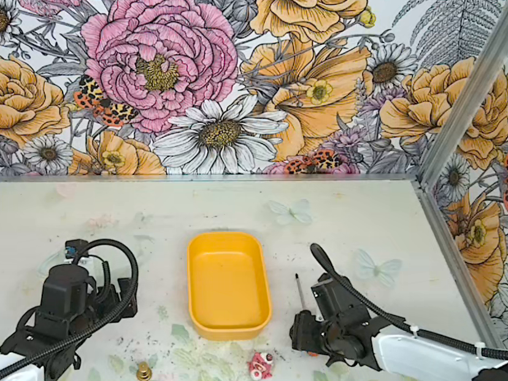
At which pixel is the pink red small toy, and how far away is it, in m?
(259, 365), 0.864 m
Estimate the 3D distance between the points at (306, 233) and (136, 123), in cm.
49.5
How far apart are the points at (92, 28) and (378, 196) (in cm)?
81.7
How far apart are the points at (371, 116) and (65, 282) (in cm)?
86.1
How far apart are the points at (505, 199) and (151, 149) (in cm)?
81.1
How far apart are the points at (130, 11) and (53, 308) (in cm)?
62.1
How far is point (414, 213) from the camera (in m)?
1.190
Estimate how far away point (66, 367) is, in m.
0.639
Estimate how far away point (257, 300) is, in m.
1.003
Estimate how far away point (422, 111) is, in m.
1.125
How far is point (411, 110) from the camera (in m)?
1.127
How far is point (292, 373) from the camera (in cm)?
90.4
